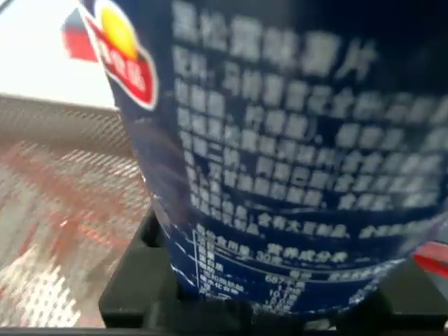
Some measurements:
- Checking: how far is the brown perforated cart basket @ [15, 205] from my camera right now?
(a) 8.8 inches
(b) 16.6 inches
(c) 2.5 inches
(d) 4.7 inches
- b
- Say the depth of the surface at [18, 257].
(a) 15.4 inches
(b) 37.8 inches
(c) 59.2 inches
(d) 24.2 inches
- a
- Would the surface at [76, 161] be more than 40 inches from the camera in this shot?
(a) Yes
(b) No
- b
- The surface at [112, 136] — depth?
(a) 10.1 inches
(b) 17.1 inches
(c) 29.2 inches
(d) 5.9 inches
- b
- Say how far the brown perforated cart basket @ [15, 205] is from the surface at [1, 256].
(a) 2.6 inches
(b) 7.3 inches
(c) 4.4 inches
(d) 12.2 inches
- a
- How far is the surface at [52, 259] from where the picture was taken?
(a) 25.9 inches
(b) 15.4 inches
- b
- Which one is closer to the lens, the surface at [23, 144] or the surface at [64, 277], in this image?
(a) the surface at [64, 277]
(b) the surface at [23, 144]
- a
